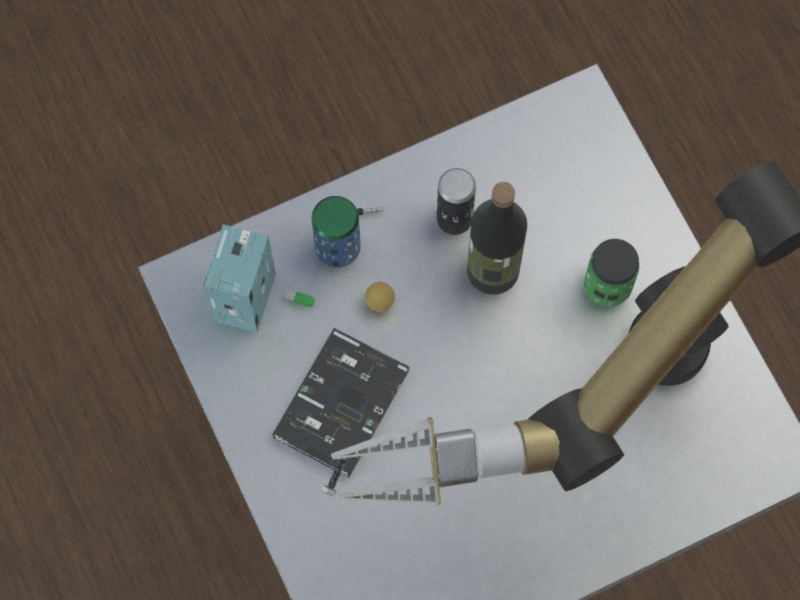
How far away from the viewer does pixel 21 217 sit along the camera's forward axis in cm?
360.8

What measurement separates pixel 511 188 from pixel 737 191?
31.3 centimetres

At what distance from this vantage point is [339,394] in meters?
2.67

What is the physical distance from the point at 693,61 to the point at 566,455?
1573 mm

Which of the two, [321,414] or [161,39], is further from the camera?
[161,39]

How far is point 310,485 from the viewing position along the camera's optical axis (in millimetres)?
2646

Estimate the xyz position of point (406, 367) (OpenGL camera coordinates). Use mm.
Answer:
(9, -95, -2682)

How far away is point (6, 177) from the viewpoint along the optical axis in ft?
11.92

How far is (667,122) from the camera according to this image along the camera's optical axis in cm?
366.8

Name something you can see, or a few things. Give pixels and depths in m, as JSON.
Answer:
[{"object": "jar", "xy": [611, 272], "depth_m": 2.632}, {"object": "ball", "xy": [379, 296], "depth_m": 2.689}]

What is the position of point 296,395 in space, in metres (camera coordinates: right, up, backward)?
(-0.145, -0.134, -2.670)

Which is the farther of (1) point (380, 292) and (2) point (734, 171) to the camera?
(2) point (734, 171)

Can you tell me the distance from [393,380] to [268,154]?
1.07 m

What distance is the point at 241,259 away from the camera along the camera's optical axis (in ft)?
8.47

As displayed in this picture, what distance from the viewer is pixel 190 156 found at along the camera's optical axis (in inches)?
143.58

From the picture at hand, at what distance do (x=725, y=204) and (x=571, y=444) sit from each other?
346mm

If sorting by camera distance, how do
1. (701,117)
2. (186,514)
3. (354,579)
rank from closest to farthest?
(354,579) → (186,514) → (701,117)

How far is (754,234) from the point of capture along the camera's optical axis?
2286mm
